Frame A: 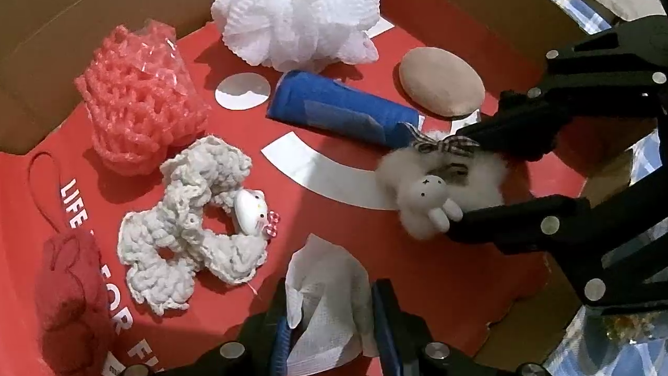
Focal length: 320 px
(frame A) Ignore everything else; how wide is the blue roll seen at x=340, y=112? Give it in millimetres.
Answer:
26 mm.
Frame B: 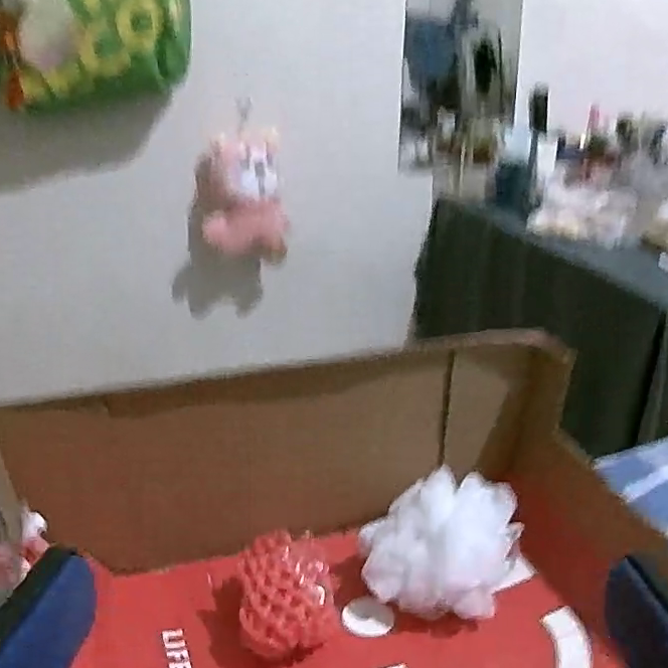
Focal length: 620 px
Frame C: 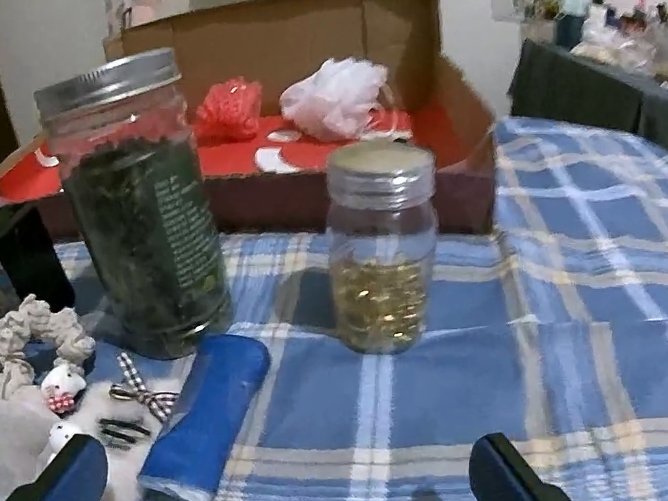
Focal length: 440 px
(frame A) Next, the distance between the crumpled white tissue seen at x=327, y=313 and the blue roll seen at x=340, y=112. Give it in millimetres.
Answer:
95 mm.
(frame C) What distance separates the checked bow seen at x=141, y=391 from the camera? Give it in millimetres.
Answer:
164 mm.
